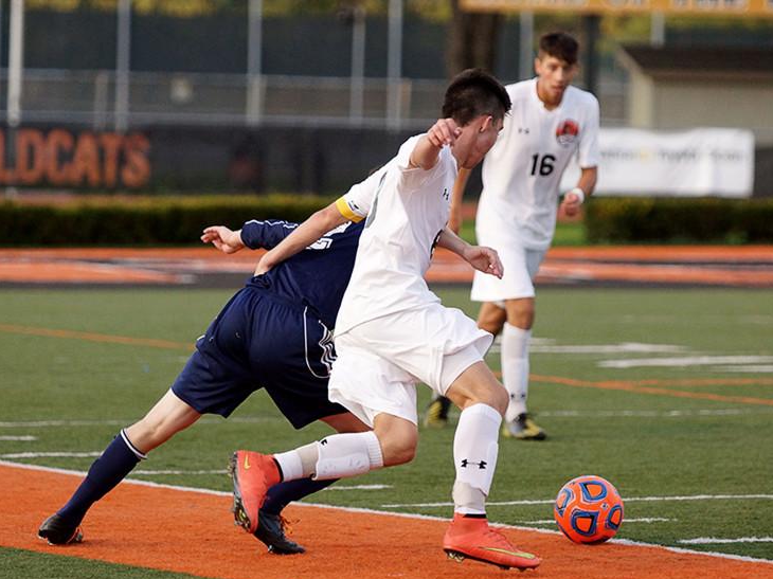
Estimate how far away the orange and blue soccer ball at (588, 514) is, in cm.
1476.6
